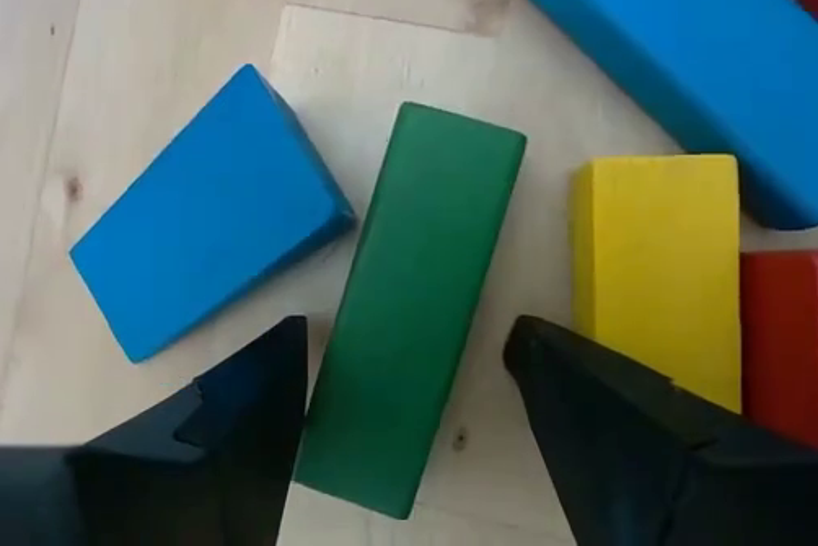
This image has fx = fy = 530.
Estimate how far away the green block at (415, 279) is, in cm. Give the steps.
True size ≈ 6.9 cm
Opposite edges: (348, 499), (465, 117)
Size in the image = √((465 − 348)² + (499 − 117)²) = 400 px
Distance from the camera = focal length × true size / size in the image = 530 × 6.9 / 400 = 9.1 cm
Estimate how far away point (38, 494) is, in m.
0.04
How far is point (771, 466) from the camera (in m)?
0.05
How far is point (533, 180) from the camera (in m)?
0.10
